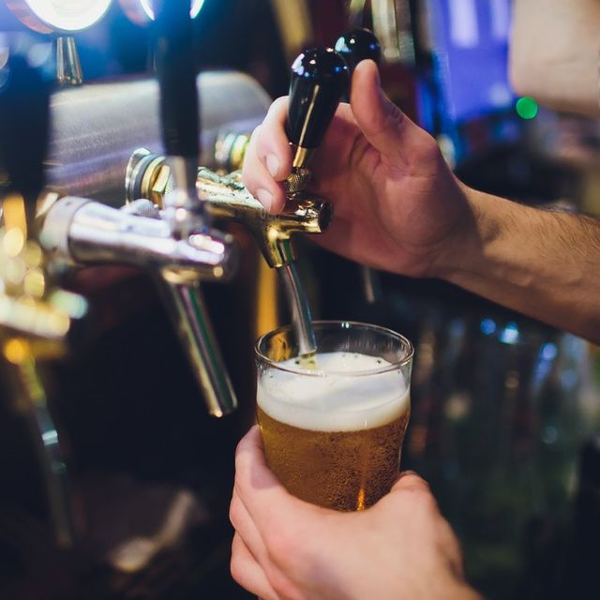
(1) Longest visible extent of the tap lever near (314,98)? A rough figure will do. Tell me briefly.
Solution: close to 3 inches
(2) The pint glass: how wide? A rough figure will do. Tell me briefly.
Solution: I'd estimate 3 inches.
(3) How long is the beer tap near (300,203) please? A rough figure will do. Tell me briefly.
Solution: around 7 inches
